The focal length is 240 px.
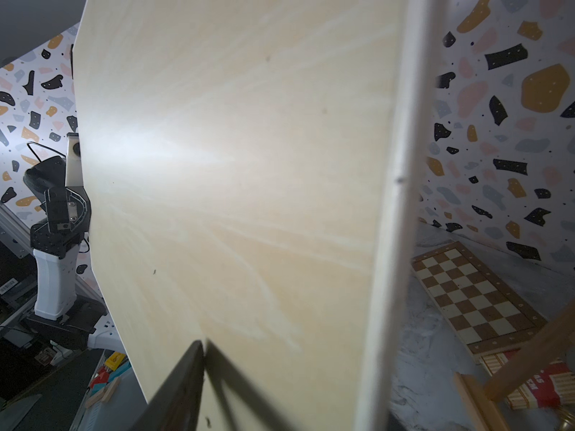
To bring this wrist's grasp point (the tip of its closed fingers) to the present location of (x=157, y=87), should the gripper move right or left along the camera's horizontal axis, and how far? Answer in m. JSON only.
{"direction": "left", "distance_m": 0.045}

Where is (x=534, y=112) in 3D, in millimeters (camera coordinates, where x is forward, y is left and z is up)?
(418, -385, 151)

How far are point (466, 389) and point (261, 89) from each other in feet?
1.62

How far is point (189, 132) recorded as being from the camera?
0.260 feet

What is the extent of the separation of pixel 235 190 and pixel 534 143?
0.57m

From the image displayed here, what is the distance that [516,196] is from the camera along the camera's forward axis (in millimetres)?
516

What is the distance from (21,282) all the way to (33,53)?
26.39 inches

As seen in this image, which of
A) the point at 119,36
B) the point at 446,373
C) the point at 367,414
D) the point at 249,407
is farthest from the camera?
the point at 446,373

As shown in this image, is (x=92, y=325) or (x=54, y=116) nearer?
(x=92, y=325)

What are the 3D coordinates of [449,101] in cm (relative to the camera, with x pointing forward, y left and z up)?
(51.5, -32.0, 21.4)

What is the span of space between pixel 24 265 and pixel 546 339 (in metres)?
1.26

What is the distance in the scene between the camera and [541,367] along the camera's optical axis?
302mm

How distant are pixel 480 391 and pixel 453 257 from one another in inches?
10.82

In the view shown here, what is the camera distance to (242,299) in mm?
72

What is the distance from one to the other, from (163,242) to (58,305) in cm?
59.8

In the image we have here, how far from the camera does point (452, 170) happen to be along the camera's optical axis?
60.5 cm

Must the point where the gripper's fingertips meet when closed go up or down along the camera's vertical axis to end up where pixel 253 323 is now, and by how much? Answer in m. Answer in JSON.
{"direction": "up", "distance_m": 0.021}

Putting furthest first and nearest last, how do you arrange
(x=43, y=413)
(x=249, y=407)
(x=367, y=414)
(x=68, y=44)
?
1. (x=43, y=413)
2. (x=68, y=44)
3. (x=249, y=407)
4. (x=367, y=414)

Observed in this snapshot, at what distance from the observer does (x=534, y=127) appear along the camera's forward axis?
427 mm

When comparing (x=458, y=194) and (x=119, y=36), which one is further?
(x=458, y=194)

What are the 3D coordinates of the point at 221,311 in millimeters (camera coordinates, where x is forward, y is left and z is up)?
(81, 23, -31)

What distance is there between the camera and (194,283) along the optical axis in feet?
0.30

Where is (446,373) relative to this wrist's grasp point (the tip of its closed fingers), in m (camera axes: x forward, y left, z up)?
(0.359, -0.284, -0.208)

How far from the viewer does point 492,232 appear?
0.61 meters

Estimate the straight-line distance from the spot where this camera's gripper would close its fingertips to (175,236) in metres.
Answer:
0.06

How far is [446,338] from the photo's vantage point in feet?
1.63

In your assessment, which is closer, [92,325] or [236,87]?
[236,87]
